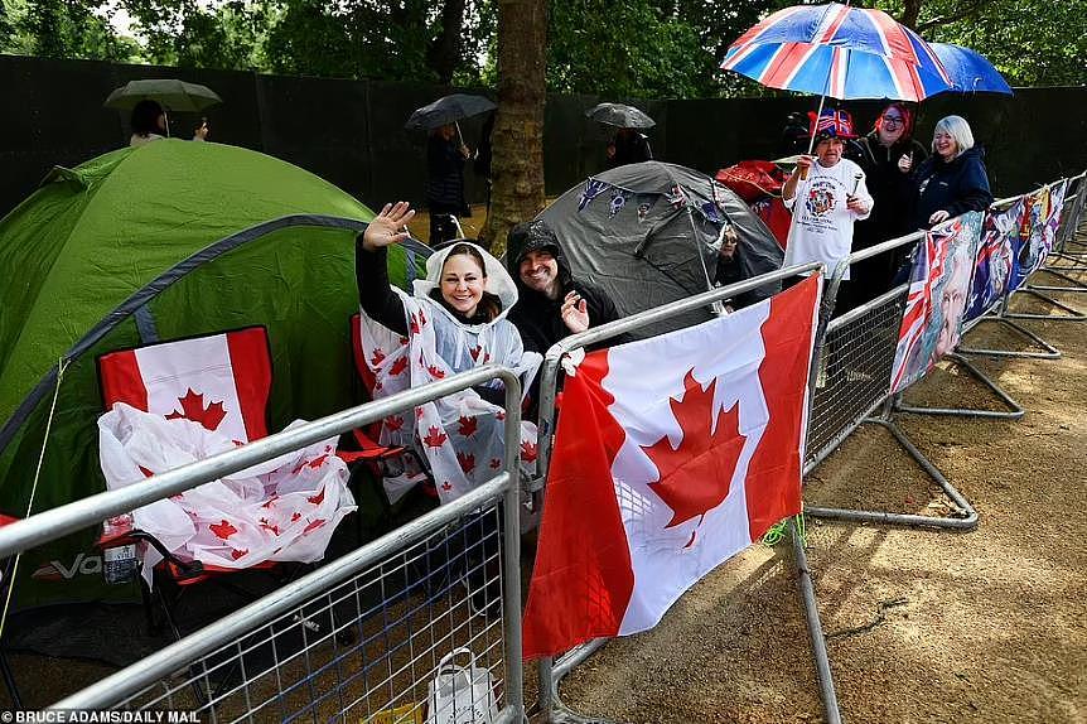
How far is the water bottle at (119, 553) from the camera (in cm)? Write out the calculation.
Opposite edges: (115, 516), (125, 583)
Actual span ≈ 25.8 cm
Span in the image = √((125 - 115)² + (583 - 516)²) = 68 px
Focal length ≈ 750 px
Distance from the camera = focal length · actual span / span in the image = 750 · 25.8 / 68 = 284.6 cm
